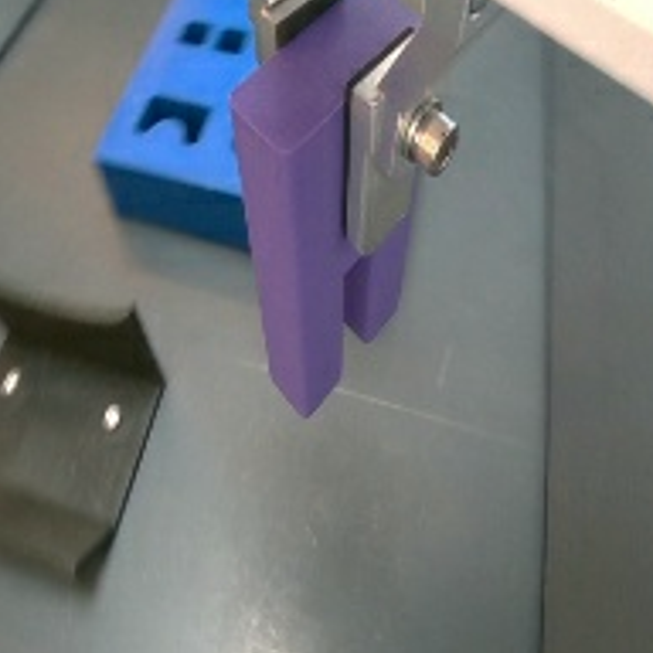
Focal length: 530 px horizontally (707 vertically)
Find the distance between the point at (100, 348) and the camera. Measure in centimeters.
about 33.5 centimeters
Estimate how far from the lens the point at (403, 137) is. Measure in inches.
about 4.7 inches
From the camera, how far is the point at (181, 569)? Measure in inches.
about 12.4 inches
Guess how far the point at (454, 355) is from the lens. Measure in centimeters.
about 37.0 centimeters
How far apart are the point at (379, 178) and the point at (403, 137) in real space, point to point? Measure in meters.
about 0.015 meters
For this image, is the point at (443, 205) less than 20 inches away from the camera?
yes
